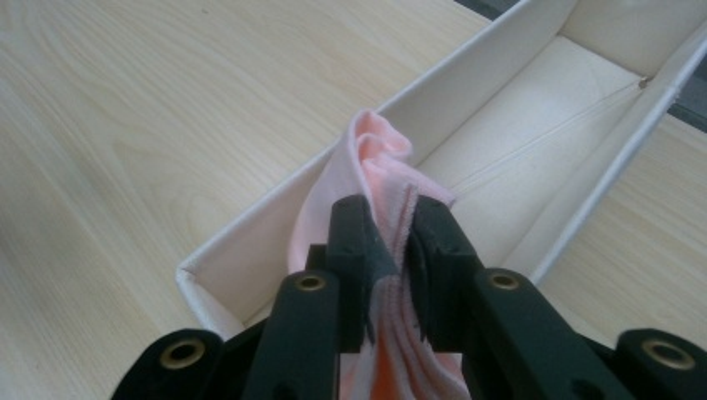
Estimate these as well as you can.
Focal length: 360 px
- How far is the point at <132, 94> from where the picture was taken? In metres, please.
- It's 0.314 m away.
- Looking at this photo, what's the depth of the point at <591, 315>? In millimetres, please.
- Roughly 219 mm.
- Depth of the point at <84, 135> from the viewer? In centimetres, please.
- Approximately 29.0 cm.
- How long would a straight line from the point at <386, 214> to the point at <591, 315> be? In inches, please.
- My estimate is 7.7 in.
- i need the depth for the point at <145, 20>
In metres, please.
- Somewhere near 0.364 m.
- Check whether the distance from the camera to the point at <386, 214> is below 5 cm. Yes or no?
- no
